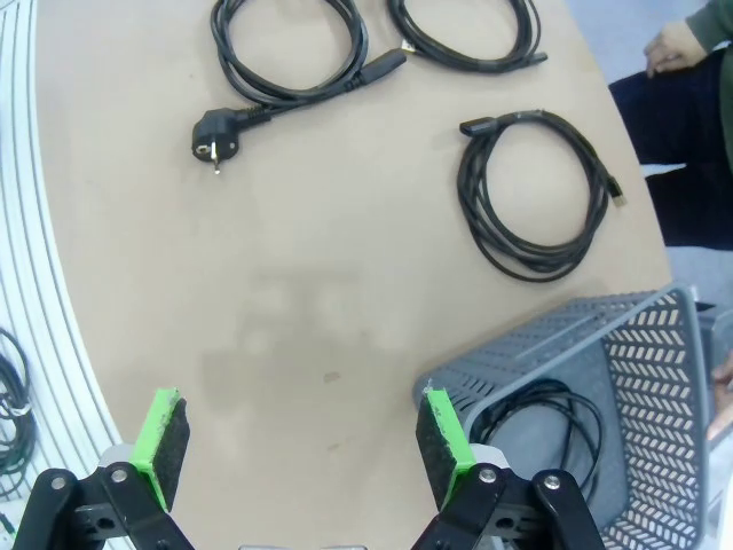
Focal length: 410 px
Query: Which sits in front relative to the camera, the point at 375,195 or the point at 592,32?
Result: point at 375,195
Query: Say the depth of the point at 672,327. (in centimetres) No need to be exact. Leave out the unit.
Result: 28
Query: Let me know the depth of the point at 344,353. (in centimetres) No need to be exact. Leave out the unit.
Result: 33
Query: whether the point at 165,167 is farther from the viewer than the point at 562,240
Reply YES or NO.
Result: NO
Query: I'd like the distance from the camera to the point at 41,112. (in centimetres) No need to be exact. Leave out the unit.
Result: 28
Query: Estimate, in the real 3D scene, the distance from the point at 375,195 to the point at 672,327. (in centimetres) No need to be exact. Leave out the unit.
Result: 28
Query: Compute the norm of the vector from the point at 165,167 to the point at 592,32. (in centimetres) No need to be exact. Leave out the unit.
Result: 173
